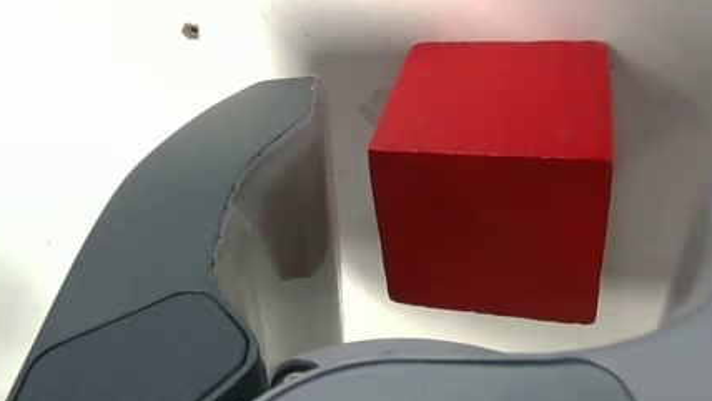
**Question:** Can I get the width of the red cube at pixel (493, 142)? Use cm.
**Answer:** About 3.8cm, judging by the image.

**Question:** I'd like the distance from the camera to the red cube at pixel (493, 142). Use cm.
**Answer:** Roughly 10.5cm.

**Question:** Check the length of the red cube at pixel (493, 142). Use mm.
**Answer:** Best guess, 53mm.

